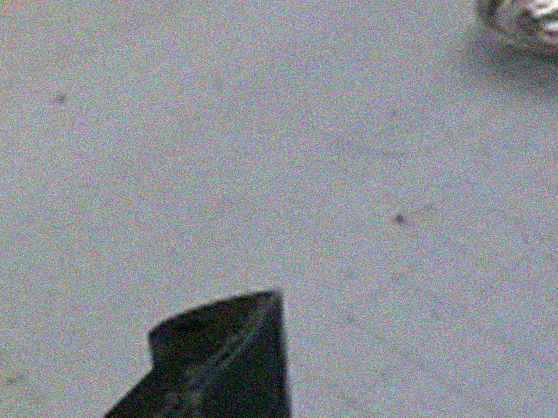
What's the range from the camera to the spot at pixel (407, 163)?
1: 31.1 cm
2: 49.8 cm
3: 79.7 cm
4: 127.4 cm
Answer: 1: 31.1 cm
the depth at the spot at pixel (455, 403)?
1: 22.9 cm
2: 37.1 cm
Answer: 1: 22.9 cm
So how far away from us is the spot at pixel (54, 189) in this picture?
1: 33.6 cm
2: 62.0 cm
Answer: 1: 33.6 cm
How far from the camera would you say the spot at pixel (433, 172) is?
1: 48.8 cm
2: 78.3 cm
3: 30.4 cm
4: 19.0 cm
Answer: 3: 30.4 cm
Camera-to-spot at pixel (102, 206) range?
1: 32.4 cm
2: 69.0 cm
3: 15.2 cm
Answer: 1: 32.4 cm
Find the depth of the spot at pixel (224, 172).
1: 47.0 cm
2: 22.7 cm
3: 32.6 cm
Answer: 3: 32.6 cm
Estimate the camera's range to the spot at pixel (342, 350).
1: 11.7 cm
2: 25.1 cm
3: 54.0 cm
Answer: 2: 25.1 cm
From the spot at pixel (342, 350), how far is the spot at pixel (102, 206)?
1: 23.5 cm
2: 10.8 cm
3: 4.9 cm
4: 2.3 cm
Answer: 2: 10.8 cm
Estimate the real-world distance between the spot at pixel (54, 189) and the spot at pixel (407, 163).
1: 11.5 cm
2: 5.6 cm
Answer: 1: 11.5 cm
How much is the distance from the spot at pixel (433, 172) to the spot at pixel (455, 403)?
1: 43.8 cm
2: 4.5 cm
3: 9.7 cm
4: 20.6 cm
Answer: 3: 9.7 cm
